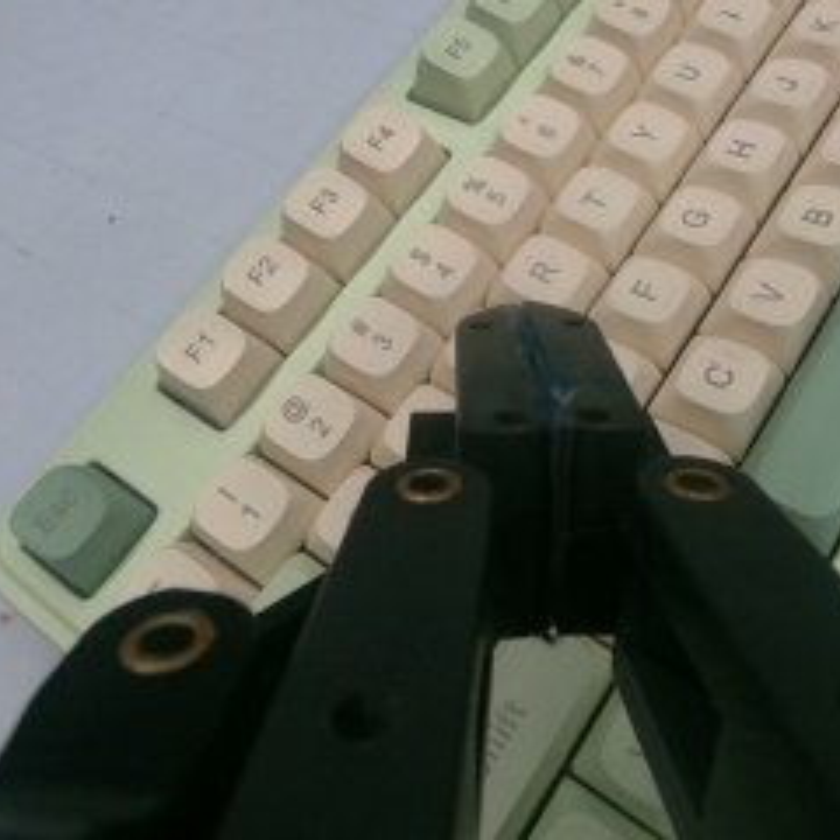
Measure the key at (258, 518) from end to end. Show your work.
True span ≈ 1.8 cm
Edges: (213, 480), (294, 548)
Span in pixels = √((294 − 213)² + (548 − 480)²) = 106 px
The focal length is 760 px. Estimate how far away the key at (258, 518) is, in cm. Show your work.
Distance = focal length × true span / span in pixels = 760 × 1.8 / 106 = 12.9 cm
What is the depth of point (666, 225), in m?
0.142
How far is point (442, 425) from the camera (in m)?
0.099
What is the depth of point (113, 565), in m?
0.134
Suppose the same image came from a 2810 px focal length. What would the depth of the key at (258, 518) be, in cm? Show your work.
Distance = focal length × true span / span in pixels = 2810 × 1.8 / 106 = 47.7 cm
